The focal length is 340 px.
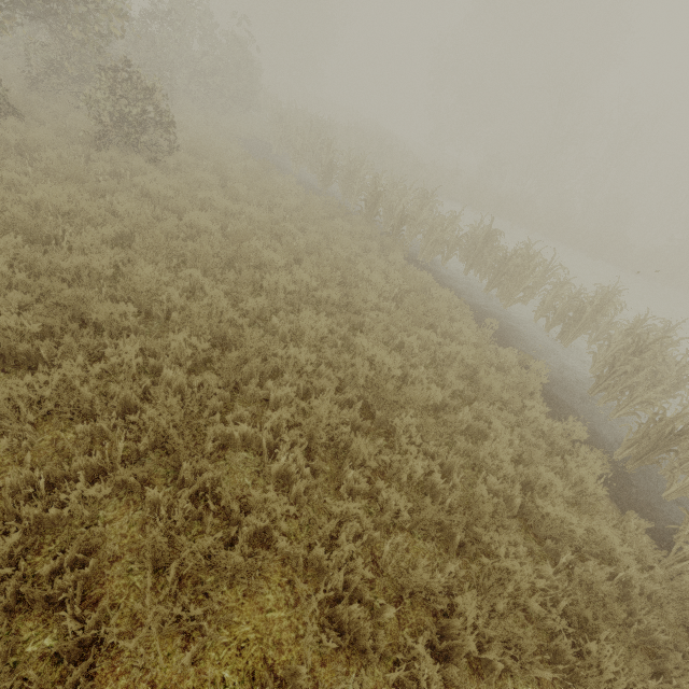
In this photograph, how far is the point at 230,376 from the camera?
4.79 meters

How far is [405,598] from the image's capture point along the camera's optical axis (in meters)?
3.28

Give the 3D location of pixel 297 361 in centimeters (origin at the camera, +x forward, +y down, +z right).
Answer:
(532, 26, -72)

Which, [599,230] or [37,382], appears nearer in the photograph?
[37,382]

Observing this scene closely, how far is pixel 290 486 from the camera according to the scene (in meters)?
4.09

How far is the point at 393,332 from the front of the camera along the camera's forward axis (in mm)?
7277

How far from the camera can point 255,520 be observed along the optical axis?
3.41 meters

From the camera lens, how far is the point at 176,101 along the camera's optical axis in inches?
655

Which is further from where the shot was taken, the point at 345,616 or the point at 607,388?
the point at 607,388

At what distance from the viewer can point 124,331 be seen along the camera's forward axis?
4.92 meters

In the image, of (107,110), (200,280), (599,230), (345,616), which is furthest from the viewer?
(599,230)

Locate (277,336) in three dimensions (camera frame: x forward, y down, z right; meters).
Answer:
(5.78, -0.14, -1.13)

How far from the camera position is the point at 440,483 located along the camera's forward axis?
4.54 metres

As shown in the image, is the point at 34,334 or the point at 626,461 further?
the point at 626,461

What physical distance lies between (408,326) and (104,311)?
5.27 m

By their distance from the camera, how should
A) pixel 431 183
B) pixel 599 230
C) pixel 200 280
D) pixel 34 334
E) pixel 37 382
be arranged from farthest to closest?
1. pixel 599 230
2. pixel 431 183
3. pixel 200 280
4. pixel 34 334
5. pixel 37 382

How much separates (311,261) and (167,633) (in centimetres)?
719

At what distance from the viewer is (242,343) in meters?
5.23

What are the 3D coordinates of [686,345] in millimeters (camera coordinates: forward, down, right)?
(15148, 24, 15030)

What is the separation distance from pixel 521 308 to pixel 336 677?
37.4 ft
